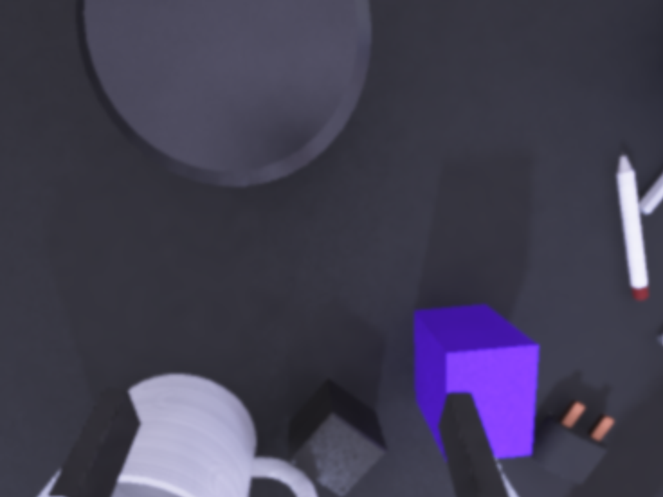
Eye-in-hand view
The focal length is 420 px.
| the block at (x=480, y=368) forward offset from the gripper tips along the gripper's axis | 4.0 centimetres |
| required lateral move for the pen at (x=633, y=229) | Right |
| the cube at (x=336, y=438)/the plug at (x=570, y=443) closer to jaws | The cube |
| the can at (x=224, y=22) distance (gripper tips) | 11.7 centimetres |
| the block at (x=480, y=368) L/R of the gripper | Right |
